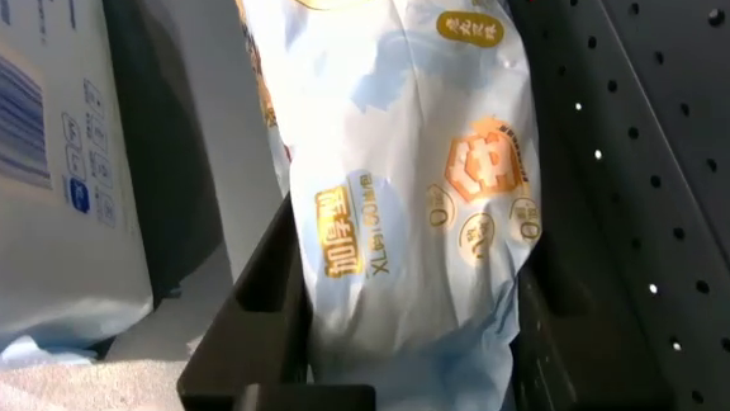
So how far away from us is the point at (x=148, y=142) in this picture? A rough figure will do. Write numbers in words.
One hundred eighty-six millimetres.
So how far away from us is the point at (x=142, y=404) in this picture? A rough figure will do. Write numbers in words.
One hundred fifty-four millimetres.
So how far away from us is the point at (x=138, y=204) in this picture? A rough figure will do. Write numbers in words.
One hundred seventy-eight millimetres.
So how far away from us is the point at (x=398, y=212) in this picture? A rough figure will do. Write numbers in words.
Eighty-six millimetres.
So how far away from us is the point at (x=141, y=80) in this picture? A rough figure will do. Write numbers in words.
One hundred ninety-four millimetres.
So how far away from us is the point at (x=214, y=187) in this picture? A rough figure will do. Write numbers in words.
One hundred eighty-three millimetres.
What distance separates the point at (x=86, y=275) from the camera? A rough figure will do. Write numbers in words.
One hundred twenty-seven millimetres.
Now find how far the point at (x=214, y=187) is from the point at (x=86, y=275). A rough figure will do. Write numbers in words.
Sixty-six millimetres.
